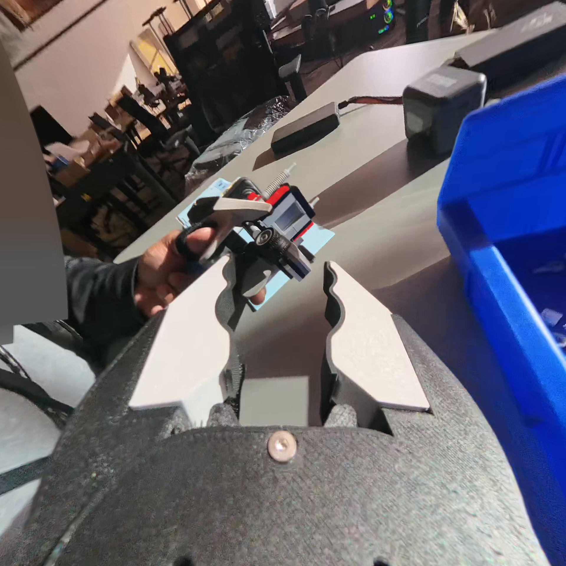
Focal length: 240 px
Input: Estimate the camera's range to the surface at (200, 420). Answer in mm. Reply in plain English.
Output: The surface at (200, 420) sits about 67 mm away.
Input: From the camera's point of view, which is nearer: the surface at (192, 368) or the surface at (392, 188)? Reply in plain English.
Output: Closer: the surface at (192, 368)
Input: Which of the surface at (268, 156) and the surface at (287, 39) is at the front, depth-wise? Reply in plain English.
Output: Going with the surface at (268, 156).
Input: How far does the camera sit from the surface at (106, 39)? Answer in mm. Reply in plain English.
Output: The depth is 4559 mm.
